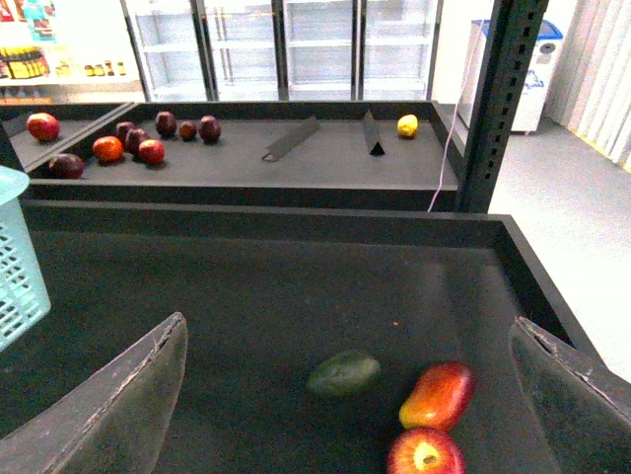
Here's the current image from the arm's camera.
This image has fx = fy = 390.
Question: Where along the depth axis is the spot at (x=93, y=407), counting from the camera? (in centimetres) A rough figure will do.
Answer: 7 cm

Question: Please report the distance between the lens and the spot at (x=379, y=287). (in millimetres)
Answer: 708 mm

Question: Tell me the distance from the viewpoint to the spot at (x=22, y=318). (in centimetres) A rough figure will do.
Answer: 55 cm

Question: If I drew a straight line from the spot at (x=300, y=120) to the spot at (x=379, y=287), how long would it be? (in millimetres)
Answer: 983 mm

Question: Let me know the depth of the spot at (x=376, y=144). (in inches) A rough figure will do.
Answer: 48 in

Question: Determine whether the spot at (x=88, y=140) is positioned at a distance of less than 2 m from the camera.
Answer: yes

